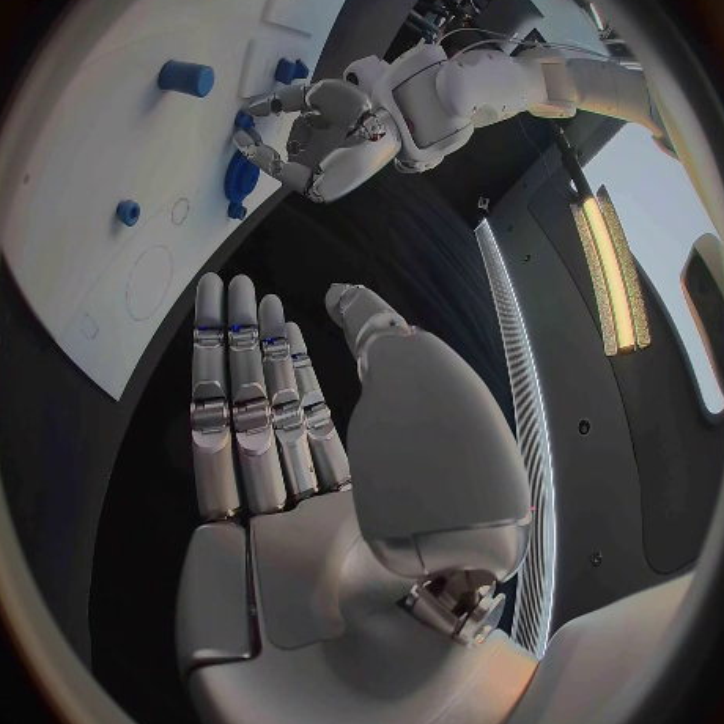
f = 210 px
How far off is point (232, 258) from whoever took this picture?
Looking through the camera, point (232, 258) is about 0.333 metres away.
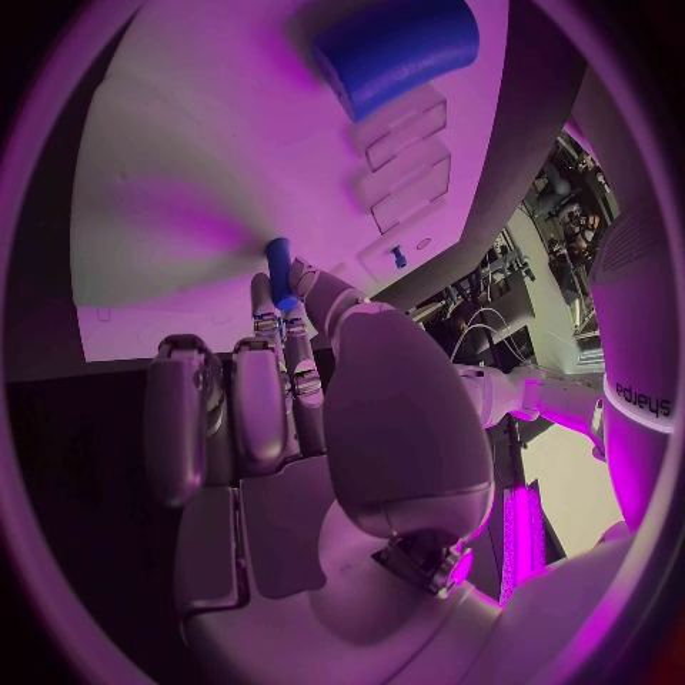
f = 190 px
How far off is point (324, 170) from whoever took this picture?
Looking through the camera, point (324, 170) is about 0.103 metres away.
